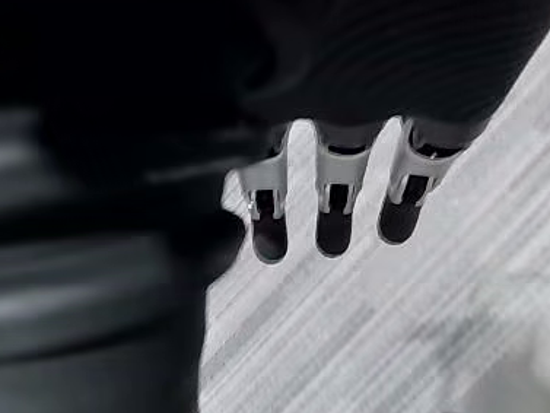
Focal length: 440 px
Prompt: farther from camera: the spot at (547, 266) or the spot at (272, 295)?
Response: The spot at (272, 295) is deeper.

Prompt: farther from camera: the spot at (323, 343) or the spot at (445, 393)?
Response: The spot at (323, 343) is deeper.

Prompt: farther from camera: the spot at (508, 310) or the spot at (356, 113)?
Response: The spot at (508, 310) is deeper.

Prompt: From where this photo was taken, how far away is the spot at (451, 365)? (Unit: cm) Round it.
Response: 50 cm or so.

